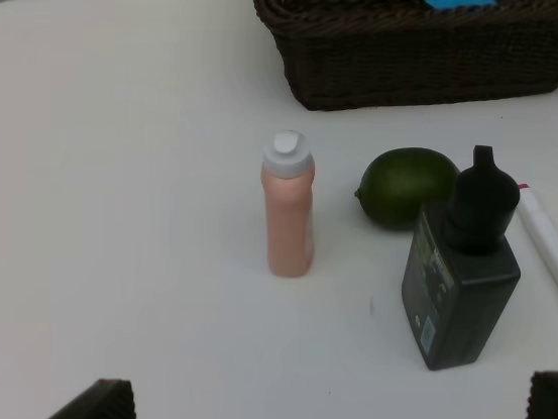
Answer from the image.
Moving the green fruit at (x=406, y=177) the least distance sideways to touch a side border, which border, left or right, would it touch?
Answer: right
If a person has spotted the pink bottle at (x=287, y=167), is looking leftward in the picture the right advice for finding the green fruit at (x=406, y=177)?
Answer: no
